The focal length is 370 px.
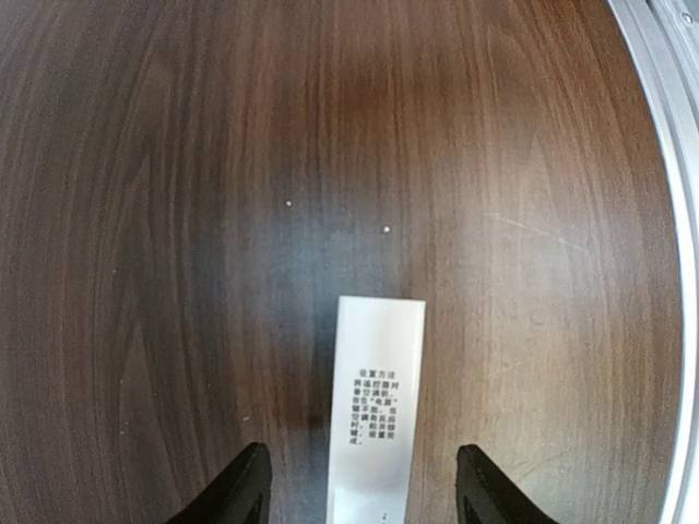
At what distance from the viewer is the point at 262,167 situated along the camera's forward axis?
6.02 inches

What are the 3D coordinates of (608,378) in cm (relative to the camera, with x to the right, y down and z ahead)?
(11.4, 4.8, 13.7)

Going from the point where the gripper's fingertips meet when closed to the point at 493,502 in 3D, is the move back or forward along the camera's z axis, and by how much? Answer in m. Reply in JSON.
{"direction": "back", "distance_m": 0.030}

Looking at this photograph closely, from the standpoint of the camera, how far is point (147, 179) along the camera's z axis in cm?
15.6

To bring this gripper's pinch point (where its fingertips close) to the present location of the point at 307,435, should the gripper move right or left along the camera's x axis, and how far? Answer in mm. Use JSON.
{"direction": "left", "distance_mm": 22}

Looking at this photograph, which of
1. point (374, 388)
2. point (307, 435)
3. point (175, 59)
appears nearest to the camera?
point (374, 388)

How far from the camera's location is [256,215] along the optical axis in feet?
0.495

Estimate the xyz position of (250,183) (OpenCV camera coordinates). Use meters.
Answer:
(-0.047, -0.039, 0.153)

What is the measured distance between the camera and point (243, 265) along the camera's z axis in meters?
0.149

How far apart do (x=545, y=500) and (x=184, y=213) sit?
0.212m

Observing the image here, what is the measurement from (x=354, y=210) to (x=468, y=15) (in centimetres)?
12.7

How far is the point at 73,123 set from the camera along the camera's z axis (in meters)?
0.163

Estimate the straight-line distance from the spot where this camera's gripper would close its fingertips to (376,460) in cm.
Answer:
2.5

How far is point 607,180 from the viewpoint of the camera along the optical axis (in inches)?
5.73

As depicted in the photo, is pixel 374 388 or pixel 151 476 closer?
pixel 374 388

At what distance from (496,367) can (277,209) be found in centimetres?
11.2

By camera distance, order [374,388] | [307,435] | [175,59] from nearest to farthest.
[374,388], [307,435], [175,59]

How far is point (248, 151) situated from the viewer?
15.4 cm

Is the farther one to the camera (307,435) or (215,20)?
(215,20)

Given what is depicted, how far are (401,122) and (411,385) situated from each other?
0.358 feet

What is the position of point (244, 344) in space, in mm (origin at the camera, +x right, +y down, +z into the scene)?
(-48, 29, 146)

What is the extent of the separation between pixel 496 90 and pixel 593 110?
0.055 meters

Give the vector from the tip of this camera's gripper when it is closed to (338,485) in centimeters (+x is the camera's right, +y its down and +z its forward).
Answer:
(-0.8, 2.1, 2.1)

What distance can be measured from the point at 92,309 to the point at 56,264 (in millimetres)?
39

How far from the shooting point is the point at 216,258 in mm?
150

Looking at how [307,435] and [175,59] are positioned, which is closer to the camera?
[307,435]

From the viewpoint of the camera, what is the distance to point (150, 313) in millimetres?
149
